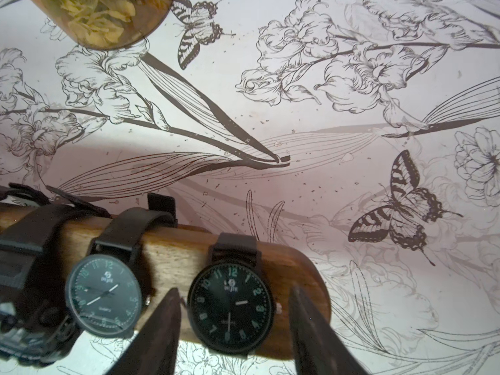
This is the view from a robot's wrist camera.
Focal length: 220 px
What move in the plane normal to the approach direction makes the tool tip face the black watch at [11, 314] head-on?
(a) right 10 cm / down 1 cm
(b) left 10 cm / down 1 cm
-> (b)
